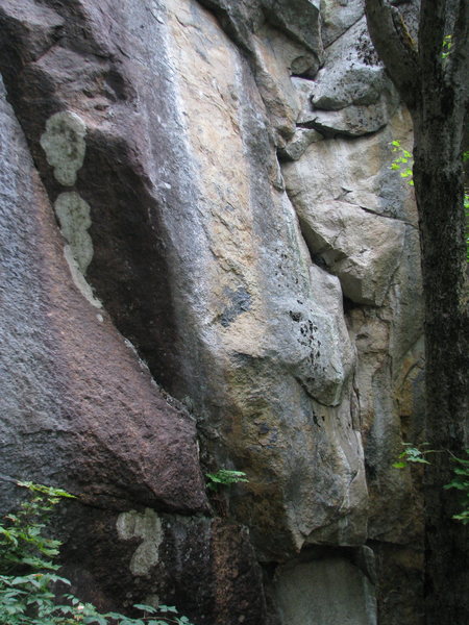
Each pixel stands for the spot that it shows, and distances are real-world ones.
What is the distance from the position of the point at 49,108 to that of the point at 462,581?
4.62 m

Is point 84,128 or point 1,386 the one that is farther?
point 84,128

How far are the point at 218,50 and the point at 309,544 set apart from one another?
14.9 feet

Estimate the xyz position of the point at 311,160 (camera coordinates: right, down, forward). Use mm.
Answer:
(874, -1729, 6695)

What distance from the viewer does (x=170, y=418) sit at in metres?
3.95

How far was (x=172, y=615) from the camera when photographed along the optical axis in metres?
3.50

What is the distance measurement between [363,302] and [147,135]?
10.1ft

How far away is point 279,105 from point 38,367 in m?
4.18

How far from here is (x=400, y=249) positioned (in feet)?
21.1

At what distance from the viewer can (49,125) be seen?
4059mm

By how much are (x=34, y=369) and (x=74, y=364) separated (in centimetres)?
26

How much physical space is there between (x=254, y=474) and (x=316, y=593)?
1.43 meters

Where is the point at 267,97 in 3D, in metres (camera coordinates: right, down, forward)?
(0.35, -2.29, 6.25)

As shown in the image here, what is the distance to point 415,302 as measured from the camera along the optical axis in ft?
21.0

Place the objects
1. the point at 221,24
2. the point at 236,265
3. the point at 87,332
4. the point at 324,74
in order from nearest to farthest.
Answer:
the point at 87,332, the point at 236,265, the point at 221,24, the point at 324,74

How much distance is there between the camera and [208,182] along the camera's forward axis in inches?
184

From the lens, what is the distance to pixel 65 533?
327 cm

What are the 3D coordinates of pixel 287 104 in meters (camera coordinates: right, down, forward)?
(0.58, -2.29, 6.48)

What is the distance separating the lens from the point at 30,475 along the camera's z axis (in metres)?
3.24

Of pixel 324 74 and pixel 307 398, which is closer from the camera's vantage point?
pixel 307 398

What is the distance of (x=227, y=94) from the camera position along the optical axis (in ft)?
17.7

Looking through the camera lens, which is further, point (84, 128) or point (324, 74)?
point (324, 74)

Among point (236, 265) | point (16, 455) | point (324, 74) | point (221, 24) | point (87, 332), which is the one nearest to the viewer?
point (16, 455)
